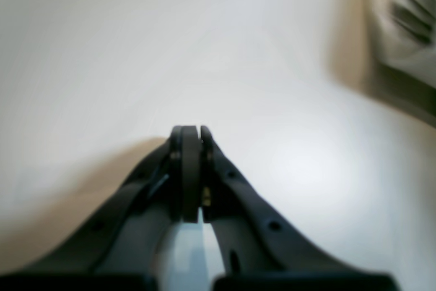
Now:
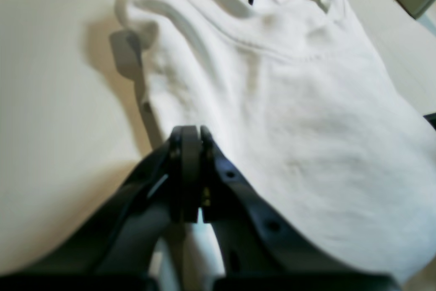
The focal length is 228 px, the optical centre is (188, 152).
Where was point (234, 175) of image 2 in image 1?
on the gripper
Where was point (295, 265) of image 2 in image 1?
on the gripper
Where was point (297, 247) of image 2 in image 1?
on the gripper
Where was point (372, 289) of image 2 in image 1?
on the gripper
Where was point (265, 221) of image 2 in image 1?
on the gripper
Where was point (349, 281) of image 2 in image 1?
on the gripper
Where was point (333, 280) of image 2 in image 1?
on the gripper
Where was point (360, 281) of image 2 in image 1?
on the gripper
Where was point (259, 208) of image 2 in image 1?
on the gripper
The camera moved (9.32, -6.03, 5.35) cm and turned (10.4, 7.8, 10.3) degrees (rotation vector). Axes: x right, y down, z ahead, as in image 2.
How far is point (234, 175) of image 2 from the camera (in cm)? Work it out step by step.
Same point in image 1: it moves with the camera, so can't triangulate
Depth by eye ~ 8.7 cm
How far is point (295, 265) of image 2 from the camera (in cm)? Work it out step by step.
Same point in image 1: it moves with the camera, so can't triangulate
Depth by eye ~ 5.2 cm
